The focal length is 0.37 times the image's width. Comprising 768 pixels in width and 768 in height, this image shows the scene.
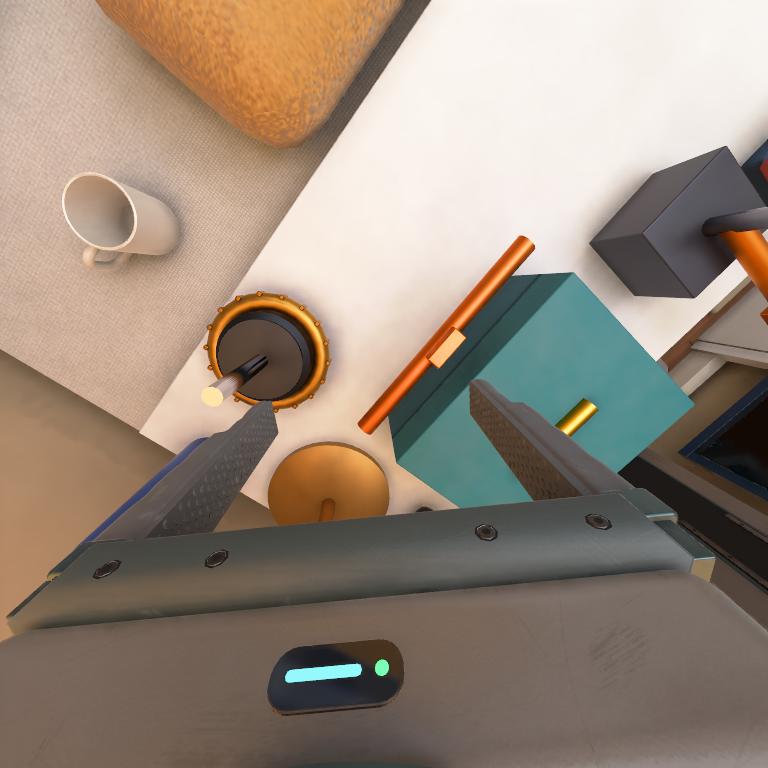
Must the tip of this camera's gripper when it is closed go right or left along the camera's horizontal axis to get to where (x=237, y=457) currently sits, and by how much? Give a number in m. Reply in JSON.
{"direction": "left", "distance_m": 0.063}

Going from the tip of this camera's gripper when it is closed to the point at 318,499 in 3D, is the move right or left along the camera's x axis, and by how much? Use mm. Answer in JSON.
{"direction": "left", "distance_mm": 87}

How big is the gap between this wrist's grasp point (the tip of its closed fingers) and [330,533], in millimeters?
137

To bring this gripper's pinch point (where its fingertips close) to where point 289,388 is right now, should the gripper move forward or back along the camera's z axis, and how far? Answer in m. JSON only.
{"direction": "forward", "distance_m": 0.148}

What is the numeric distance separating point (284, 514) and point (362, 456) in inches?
5.78

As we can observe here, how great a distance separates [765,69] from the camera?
344mm

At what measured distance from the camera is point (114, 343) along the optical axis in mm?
469

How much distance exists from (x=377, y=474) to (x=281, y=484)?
13.8 cm

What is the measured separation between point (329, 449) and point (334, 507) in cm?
8.4

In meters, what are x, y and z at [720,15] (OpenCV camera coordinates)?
(0.352, -0.386, 0.327)

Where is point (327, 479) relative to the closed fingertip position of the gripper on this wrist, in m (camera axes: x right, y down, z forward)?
(-0.072, 0.120, 0.236)

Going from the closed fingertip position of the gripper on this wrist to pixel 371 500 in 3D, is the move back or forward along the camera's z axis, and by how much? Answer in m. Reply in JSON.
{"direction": "forward", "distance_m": 0.253}

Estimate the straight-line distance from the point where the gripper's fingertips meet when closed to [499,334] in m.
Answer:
0.17

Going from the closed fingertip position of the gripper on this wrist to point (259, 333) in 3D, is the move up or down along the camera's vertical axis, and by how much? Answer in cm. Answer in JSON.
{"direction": "up", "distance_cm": 6.9}

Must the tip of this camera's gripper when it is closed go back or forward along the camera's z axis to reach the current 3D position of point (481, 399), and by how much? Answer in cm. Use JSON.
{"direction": "back", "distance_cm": 2.8}

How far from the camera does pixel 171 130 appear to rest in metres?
0.39

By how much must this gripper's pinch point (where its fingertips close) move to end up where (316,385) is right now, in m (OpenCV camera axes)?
(-0.075, -0.014, 0.176)

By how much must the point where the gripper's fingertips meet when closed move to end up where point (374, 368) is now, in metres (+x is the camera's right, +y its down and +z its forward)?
(-0.005, -0.036, 0.214)

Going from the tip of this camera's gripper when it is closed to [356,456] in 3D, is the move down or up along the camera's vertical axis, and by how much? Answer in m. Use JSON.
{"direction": "down", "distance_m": 0.088}

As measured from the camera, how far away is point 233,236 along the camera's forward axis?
435mm
